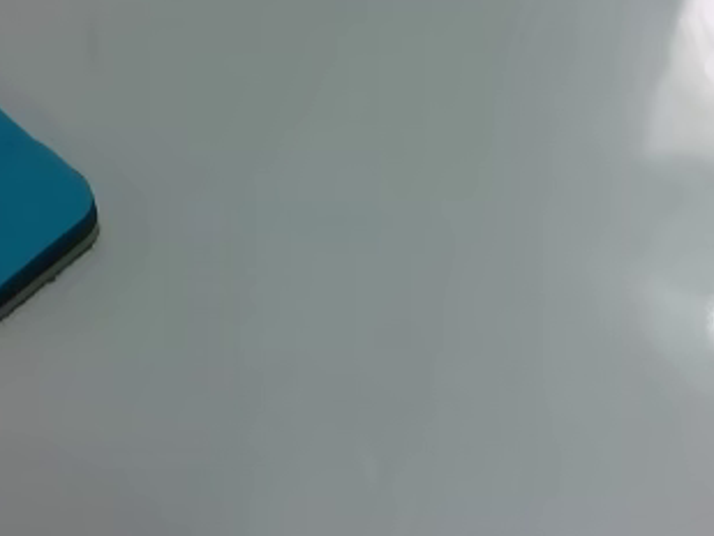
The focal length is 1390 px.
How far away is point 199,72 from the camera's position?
437 millimetres

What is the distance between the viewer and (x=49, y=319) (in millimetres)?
391

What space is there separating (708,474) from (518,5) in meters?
0.167

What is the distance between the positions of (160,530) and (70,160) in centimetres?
11.9

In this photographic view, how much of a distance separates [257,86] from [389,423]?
12.1 centimetres

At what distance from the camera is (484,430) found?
0.380m

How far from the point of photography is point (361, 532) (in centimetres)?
36.4

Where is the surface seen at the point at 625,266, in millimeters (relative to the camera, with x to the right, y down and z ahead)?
(78, 0, 408)

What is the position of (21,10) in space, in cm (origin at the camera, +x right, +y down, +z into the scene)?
(-10.8, -8.3, 44.3)

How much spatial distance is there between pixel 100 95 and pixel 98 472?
0.123m

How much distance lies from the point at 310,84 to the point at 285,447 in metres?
0.122

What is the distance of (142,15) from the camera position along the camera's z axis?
0.446 meters

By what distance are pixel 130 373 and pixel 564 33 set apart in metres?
0.181

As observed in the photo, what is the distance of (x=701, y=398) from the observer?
38.7 centimetres

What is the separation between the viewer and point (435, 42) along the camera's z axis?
0.448 m

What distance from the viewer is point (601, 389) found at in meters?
0.387

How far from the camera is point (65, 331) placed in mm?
389

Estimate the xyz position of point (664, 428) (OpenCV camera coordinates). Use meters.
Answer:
(0.083, 0.043, 0.382)
